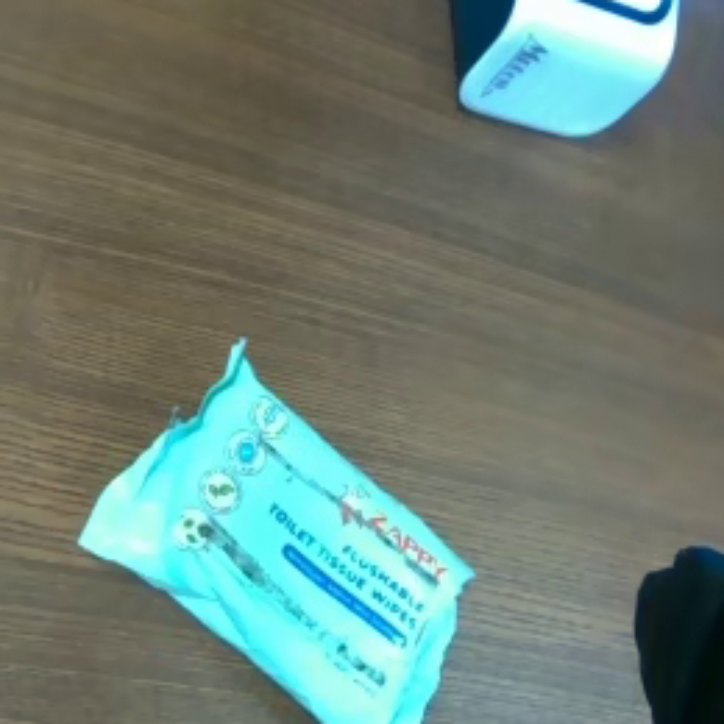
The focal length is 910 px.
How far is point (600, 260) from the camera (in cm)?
42.5
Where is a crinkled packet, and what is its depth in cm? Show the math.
Location: (240, 513)
Endpoints: (156, 438), (433, 693)
Span in pixels = sqrt((433 - 156)**2 + (693 - 438)**2) = 377 px
Actual span ~ 12.0 cm
Depth = focal length * actual span / span in pixels = 910 * 12.0 / 377 = 29.0 cm
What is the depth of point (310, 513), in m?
0.289
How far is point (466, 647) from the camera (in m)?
0.325
